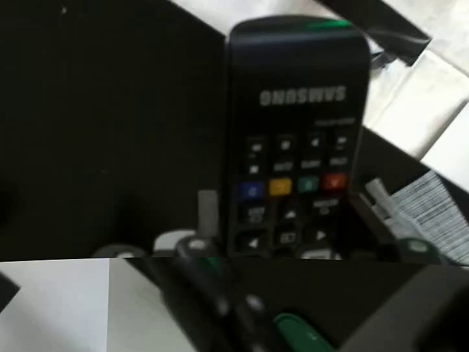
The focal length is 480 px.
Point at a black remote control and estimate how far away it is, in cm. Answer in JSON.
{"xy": [298, 56], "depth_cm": 13.1}
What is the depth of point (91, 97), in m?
0.407
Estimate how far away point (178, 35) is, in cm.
39.1
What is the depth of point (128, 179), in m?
0.428
